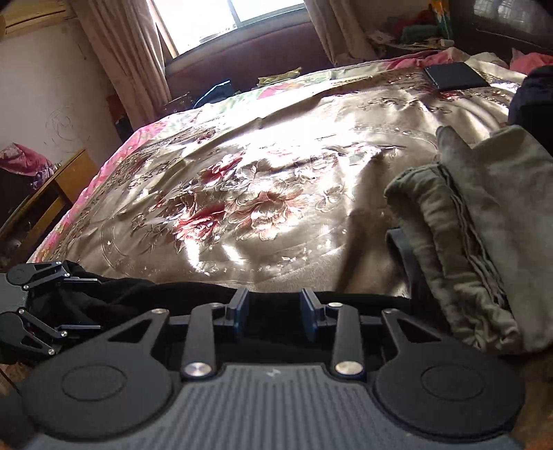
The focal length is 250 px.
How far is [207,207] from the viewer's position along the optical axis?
0.419 metres

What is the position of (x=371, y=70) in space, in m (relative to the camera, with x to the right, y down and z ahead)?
(0.372, -0.609, 0.772)

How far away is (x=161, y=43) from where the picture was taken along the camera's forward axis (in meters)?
1.807

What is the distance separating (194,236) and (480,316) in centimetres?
35.7

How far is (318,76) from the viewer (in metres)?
0.866

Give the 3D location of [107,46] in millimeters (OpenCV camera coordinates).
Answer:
(-1583, -1789, 1583)

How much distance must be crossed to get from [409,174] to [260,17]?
7.932 ft

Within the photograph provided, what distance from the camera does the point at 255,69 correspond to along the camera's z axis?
180.5cm

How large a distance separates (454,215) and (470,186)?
1.03 inches

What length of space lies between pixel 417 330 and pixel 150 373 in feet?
0.263

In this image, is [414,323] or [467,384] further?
[414,323]

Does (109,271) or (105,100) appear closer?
(109,271)

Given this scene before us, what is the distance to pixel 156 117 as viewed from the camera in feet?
6.744

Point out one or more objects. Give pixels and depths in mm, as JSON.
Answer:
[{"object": "folded olive garment", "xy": [484, 235], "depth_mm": 128}]

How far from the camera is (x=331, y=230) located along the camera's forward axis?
0.943 ft

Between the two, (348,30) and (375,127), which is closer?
(375,127)

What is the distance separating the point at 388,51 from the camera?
132.3cm

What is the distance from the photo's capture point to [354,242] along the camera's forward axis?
26.4 cm
